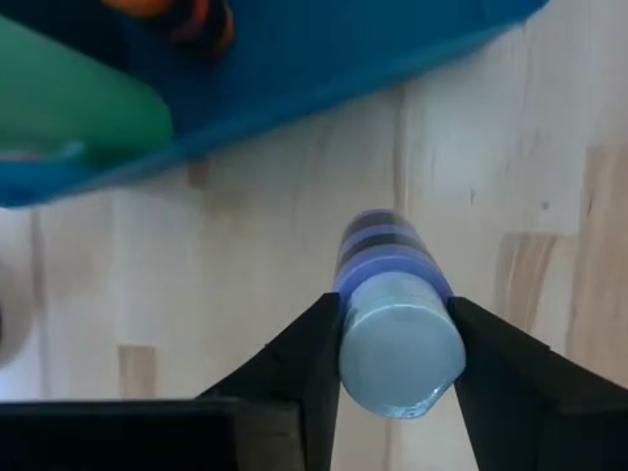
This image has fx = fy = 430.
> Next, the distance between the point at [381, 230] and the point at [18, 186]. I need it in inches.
Roughly 6.3 in.
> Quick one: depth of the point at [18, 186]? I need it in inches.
Roughly 7.6 in.
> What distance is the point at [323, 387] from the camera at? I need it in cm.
Around 7.7 cm.
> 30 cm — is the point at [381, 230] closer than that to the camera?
Yes.
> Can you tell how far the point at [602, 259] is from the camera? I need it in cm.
21.8 cm from the camera.
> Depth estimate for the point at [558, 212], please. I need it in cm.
The depth is 21.9 cm.
